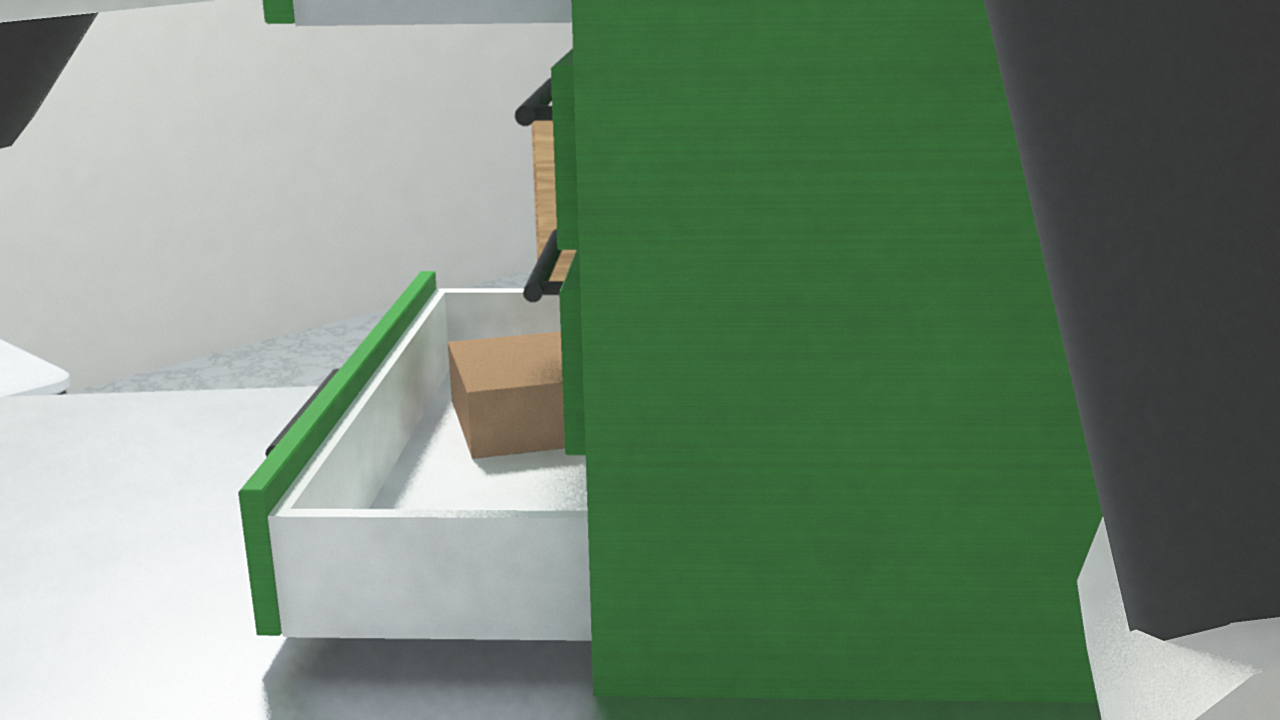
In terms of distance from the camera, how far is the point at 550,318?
37.81 inches

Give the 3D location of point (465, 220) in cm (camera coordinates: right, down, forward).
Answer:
(-61.5, -49.2, 445.4)

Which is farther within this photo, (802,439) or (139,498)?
(139,498)

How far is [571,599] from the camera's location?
1.960 ft

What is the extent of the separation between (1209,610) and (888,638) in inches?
13.24

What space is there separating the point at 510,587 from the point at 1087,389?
391 millimetres

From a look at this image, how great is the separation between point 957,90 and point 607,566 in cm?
25.1

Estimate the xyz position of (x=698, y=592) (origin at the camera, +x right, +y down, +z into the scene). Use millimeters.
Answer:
(26, 104, 566)

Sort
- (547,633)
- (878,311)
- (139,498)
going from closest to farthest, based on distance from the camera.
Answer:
(878,311) → (547,633) → (139,498)

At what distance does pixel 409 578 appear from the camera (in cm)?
59.8

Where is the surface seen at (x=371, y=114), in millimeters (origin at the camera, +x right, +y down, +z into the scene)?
(-866, -792, 4074)

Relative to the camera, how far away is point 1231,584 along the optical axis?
0.236 meters

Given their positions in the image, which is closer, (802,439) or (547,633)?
(802,439)

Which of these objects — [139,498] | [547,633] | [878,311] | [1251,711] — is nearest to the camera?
[1251,711]

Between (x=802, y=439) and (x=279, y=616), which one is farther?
(x=279, y=616)

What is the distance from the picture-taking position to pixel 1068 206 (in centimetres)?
23.1

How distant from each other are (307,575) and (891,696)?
10.98 inches

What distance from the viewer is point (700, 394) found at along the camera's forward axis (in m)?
0.536

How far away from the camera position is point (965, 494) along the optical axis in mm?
545

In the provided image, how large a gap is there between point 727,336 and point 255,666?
0.288 m

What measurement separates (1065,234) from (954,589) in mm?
352

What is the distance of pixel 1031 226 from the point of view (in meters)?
0.506

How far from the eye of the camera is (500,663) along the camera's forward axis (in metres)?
0.613
